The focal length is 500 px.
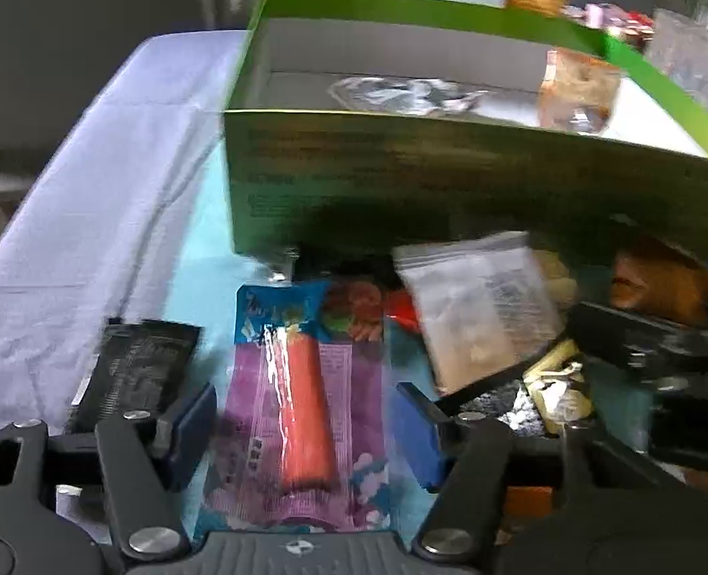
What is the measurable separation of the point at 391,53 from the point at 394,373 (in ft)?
0.882

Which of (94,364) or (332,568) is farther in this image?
(94,364)

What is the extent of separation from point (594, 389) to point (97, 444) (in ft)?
0.559

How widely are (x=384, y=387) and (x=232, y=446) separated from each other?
0.171ft

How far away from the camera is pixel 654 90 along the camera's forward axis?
0.286m

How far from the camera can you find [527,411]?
0.463 feet

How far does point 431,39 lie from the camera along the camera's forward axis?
339 millimetres

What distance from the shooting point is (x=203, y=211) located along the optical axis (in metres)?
0.230

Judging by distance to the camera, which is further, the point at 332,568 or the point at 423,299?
the point at 423,299

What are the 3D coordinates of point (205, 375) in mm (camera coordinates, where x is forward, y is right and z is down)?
(168, -52, 31)

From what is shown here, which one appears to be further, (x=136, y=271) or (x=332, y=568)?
(x=136, y=271)

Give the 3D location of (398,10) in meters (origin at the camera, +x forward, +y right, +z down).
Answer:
(0.321, 0.036, -0.198)

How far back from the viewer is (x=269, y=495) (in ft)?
0.428

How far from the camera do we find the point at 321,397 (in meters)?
0.150

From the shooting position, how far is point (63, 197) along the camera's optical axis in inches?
9.10

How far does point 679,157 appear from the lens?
18.3 centimetres

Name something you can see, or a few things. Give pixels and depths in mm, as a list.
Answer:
- grey armchair [32,19]: 479 mm
- green box [467,179]: 192 mm
- black packet [139,363]: 154 mm
- orange stick [306,363]: 156 mm
- white packet [479,313]: 165 mm

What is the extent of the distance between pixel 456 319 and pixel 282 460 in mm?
72
